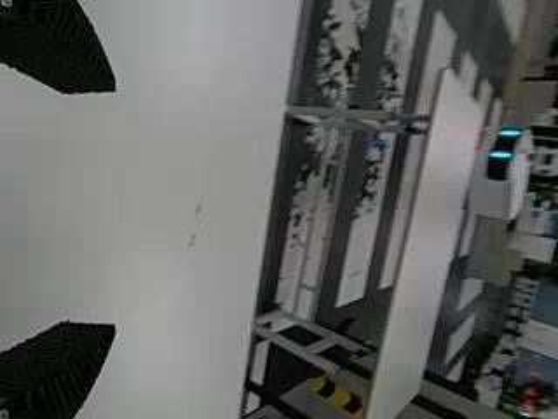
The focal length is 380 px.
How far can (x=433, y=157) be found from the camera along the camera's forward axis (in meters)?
1.149

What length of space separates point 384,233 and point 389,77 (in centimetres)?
117.1

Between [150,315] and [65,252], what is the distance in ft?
0.441

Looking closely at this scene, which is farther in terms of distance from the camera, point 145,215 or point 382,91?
point 382,91

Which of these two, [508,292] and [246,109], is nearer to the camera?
[246,109]

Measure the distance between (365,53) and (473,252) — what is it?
4.970 metres

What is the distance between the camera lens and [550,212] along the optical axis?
7656 mm

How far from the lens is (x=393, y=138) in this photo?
8.978ft

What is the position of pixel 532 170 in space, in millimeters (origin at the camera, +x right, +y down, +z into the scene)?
(5075, -790, 7817)

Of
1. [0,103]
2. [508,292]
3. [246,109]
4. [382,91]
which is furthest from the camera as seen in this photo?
[508,292]

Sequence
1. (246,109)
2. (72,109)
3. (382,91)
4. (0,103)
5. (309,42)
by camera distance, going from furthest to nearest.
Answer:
(382,91), (309,42), (246,109), (72,109), (0,103)

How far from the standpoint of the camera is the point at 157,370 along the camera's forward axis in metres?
0.457

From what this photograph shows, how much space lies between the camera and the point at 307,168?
1975 millimetres

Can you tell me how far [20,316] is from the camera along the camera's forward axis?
0.317 metres

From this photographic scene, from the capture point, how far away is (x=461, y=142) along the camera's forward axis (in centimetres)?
134.4

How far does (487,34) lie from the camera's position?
411.2cm

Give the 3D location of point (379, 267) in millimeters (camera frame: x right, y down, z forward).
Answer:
(798, 468, 3081)

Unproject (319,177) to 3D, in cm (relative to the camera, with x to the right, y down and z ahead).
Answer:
(21.7, -17.4, 205.6)

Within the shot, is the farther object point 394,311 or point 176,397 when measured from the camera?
point 394,311

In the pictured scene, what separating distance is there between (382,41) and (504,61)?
3.714 m

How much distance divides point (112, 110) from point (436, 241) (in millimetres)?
1256

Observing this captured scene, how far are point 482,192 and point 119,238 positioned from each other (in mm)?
3598

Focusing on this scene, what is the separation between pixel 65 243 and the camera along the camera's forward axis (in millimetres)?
336
